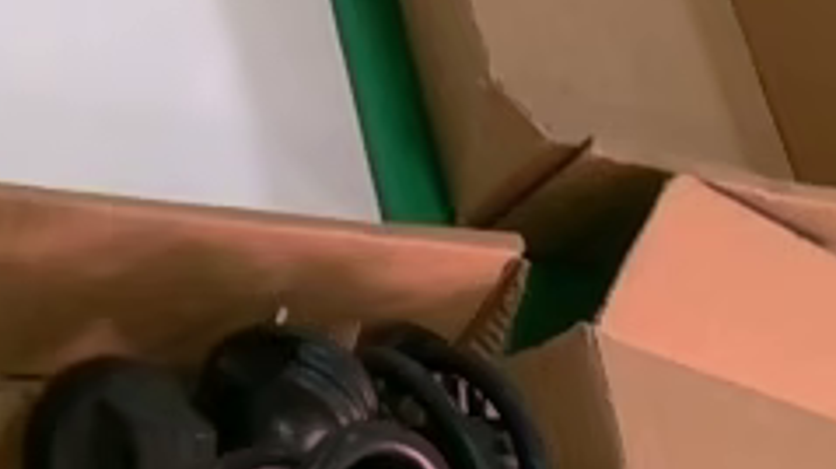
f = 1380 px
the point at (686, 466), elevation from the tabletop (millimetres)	39
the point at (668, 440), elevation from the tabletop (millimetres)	41
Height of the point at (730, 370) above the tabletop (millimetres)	34
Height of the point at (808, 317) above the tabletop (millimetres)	36
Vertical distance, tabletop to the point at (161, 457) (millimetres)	49
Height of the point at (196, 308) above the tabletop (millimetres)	30
